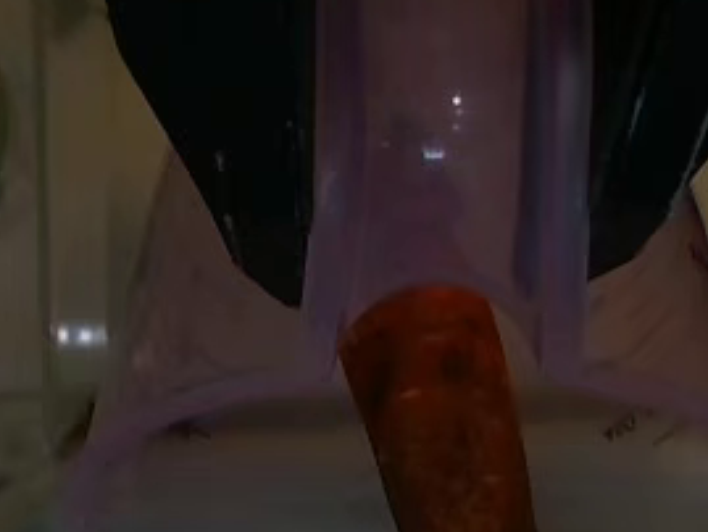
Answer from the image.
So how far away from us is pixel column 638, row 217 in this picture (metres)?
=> Close to 0.086 metres.
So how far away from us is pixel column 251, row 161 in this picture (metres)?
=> Close to 0.080 metres.
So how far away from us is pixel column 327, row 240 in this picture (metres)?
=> Close to 0.090 metres.
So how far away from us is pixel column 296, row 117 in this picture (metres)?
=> Close to 0.078 metres.
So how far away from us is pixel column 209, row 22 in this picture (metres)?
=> Close to 0.071 metres.
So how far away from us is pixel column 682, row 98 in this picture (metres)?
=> Close to 0.077 metres.
